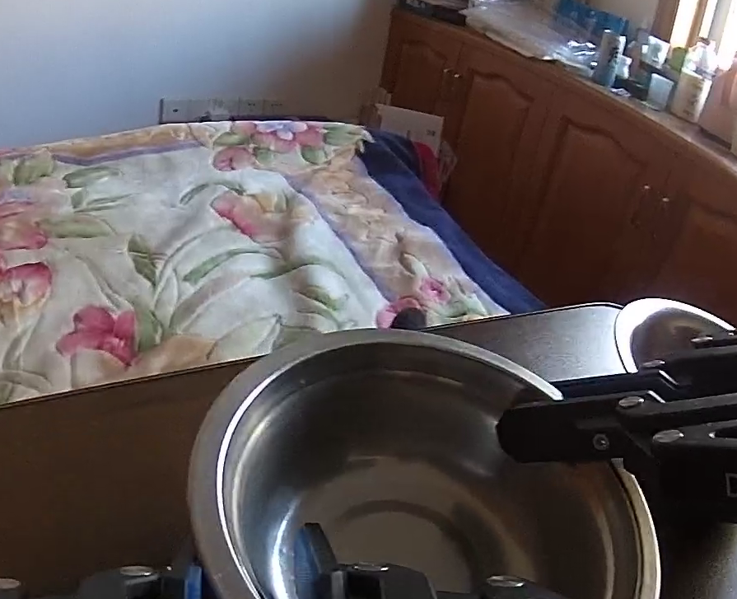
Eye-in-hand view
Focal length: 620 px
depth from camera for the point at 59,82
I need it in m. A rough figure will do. 1.53 metres.
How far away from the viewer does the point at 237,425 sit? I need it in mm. 146 millimetres.
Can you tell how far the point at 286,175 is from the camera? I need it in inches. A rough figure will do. 41 inches.
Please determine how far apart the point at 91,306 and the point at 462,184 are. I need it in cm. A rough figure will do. 130 centimetres.
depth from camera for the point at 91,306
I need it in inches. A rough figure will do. 26 inches.
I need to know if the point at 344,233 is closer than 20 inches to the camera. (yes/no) No.
